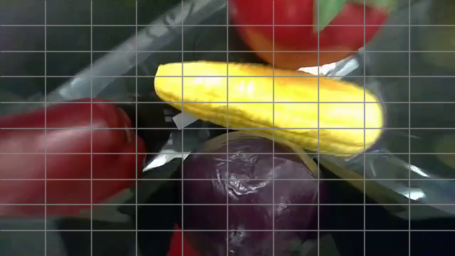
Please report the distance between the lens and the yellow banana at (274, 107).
approximately 109 millimeters

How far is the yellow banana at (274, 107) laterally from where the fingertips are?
right 11 millimeters

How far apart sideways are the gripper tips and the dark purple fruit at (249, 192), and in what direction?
left 3 millimeters

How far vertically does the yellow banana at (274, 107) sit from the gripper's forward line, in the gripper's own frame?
up 28 millimeters

